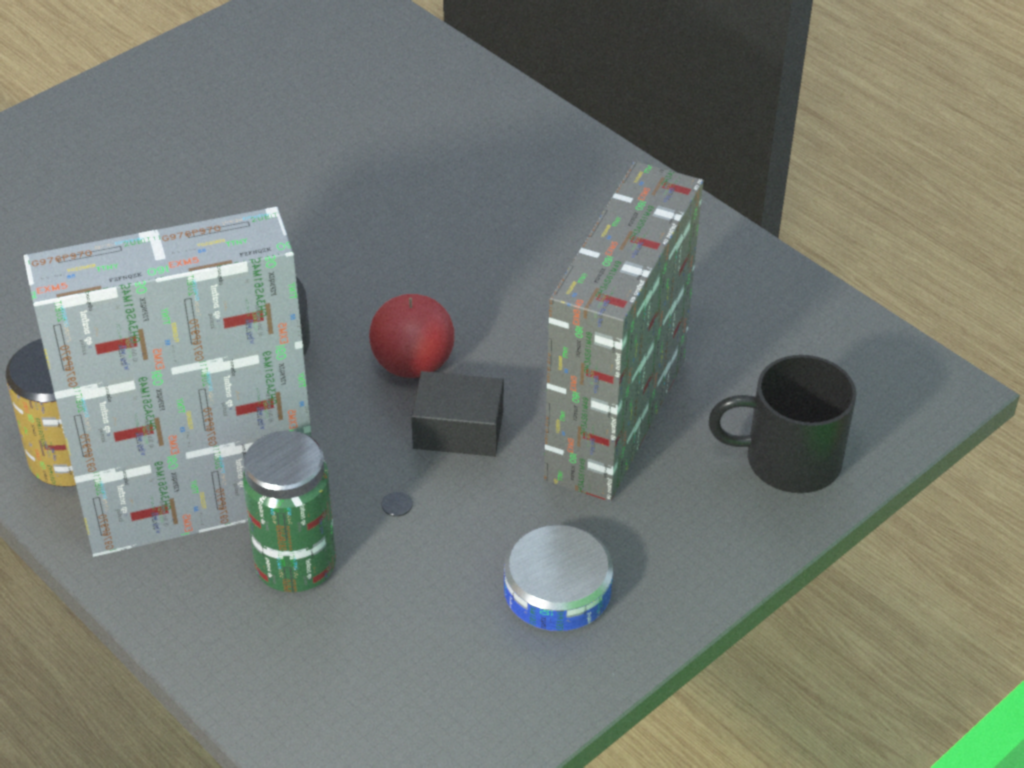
Operator: Tell me the distance between the camera and the box at column 171, row 369. Use m. Answer in JSON.
Robot: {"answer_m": 1.40}
Operator: Need depth of the coin at column 397, row 504 from the camera. Use m. Answer in JSON.
Robot: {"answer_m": 1.56}
Operator: which is nearer, pixel column 27, row 336 or the jar at column 289, row 511
Answer in JSON.
Robot: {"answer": "jar at column 289, row 511"}
Operator: Can you estimate how far the coin at column 397, row 504 is from the box at column 171, row 369, in m? Answer in JSON.
Robot: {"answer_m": 0.25}
Operator: Compare the depth of pixel column 419, row 160 and pixel column 623, row 407. Which is farther? Answer in JSON.
Robot: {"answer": "pixel column 419, row 160"}
